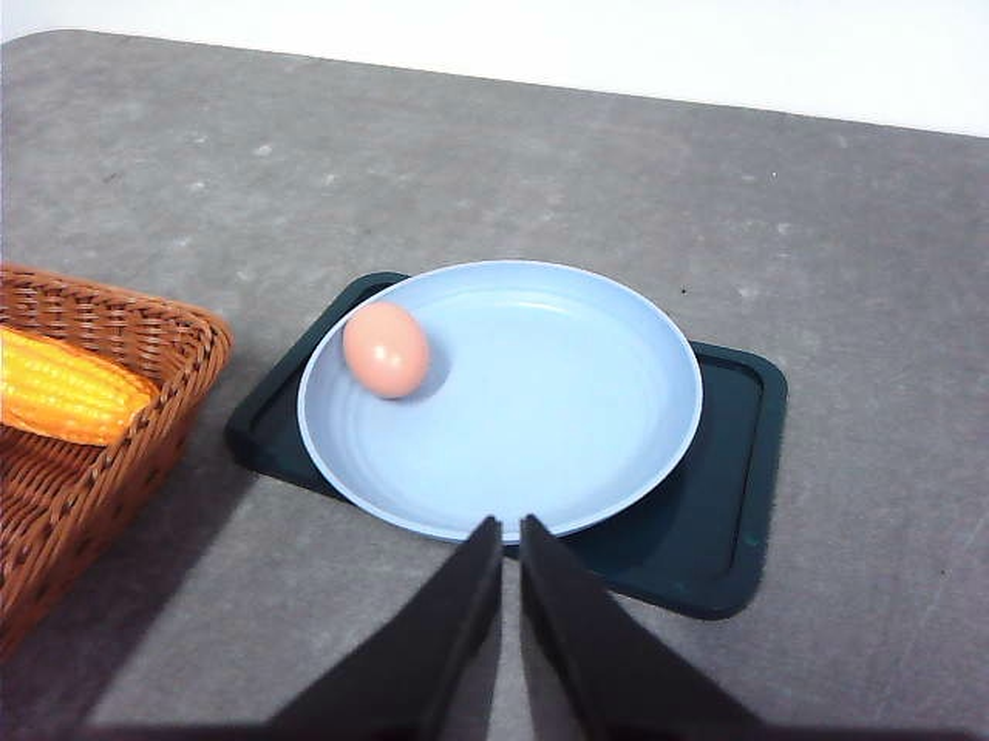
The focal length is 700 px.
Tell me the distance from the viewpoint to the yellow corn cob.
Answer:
32.8cm
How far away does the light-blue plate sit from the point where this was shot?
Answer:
37.1cm
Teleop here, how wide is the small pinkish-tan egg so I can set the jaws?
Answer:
5.0cm
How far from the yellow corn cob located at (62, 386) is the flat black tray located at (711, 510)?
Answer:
30.8cm
